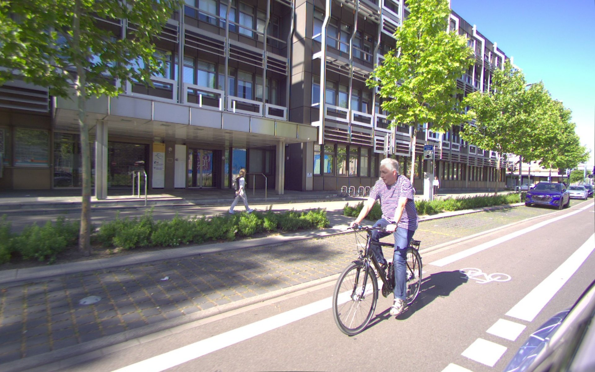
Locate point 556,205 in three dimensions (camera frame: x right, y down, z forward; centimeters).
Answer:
(1795, 151, 2102)

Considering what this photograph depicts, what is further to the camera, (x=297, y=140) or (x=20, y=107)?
(x=297, y=140)

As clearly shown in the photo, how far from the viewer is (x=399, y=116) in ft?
41.8

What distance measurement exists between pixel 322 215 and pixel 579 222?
10382 millimetres

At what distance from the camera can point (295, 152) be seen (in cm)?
1916

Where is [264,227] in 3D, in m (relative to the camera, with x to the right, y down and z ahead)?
(-0.77, 1.15, 8.08)

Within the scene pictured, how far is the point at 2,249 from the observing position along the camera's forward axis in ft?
14.9

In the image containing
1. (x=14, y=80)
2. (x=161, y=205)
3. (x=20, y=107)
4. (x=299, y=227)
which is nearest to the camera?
(x=14, y=80)

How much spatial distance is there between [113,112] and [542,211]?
797 inches

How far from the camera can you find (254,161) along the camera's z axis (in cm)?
2036

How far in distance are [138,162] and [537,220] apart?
60.7 feet

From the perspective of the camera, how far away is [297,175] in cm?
1900

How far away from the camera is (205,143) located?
58.8 feet

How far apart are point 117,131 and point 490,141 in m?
23.9

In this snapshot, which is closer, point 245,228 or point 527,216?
point 245,228

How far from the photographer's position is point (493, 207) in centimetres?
1634

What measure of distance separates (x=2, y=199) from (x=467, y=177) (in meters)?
43.6

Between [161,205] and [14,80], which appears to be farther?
[161,205]

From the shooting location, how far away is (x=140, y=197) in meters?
11.2

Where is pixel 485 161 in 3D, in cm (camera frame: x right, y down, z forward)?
(2535, -267, 4058)

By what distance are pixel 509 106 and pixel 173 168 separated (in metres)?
20.2

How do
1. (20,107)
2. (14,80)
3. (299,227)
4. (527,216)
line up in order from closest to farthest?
1. (14,80)
2. (299,227)
3. (20,107)
4. (527,216)

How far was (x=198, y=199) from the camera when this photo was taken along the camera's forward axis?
1202 centimetres
